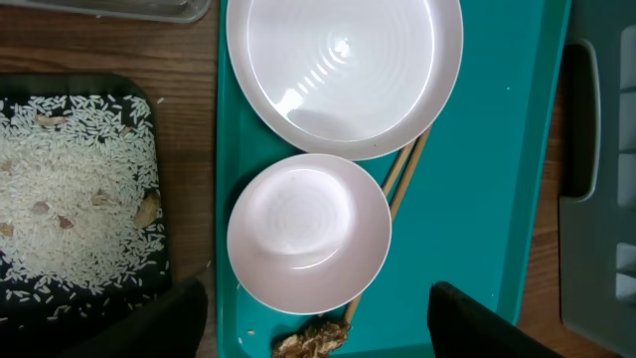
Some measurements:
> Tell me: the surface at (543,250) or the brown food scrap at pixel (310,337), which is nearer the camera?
the brown food scrap at pixel (310,337)
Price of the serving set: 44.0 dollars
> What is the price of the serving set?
44.0 dollars
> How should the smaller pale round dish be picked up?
Grip it gently by the rim and lift it straight up so it doesn't knock the larger dish beside it.
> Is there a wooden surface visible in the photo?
Yes, a brown wooden surface is visible.
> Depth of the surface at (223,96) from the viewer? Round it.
23 cm
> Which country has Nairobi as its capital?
Nairobi is the capital of Kenya.
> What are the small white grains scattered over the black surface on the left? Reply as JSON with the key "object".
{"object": "rice"}
